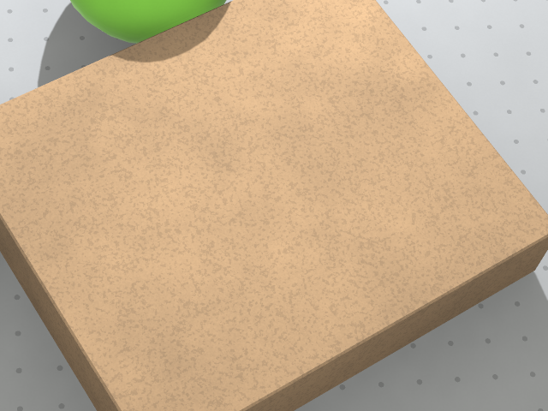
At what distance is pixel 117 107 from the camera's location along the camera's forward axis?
528 mm

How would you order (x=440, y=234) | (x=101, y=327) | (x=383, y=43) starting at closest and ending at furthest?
(x=101, y=327), (x=440, y=234), (x=383, y=43)

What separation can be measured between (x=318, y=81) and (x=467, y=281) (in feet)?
0.34

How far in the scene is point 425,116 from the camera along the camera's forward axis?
21.34 inches

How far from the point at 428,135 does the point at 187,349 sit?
133 mm

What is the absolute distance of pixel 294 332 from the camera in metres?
0.49

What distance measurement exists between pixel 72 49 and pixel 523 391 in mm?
237

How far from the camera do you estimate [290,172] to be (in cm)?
52.2

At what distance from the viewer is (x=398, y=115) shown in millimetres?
541

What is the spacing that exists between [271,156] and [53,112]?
0.09m

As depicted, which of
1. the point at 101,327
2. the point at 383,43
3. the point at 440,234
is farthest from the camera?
the point at 383,43

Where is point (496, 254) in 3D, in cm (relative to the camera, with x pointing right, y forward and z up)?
(8.4, 51.5, -1.9)

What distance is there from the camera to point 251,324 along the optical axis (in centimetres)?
49.0

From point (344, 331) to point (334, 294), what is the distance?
15mm

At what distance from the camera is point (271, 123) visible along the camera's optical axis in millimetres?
532

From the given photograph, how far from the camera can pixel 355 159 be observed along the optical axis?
1.734 feet

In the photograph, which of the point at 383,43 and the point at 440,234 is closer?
the point at 440,234

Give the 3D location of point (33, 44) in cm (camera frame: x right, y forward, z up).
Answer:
(-10.3, 58.3, 6.9)

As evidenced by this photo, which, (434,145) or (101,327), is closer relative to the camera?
(101,327)

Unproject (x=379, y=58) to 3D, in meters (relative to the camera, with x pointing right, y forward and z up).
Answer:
(0.043, 0.553, 0.060)

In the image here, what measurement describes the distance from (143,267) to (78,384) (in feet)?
0.18

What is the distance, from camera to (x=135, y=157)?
1.699ft

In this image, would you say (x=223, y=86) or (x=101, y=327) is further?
(x=223, y=86)
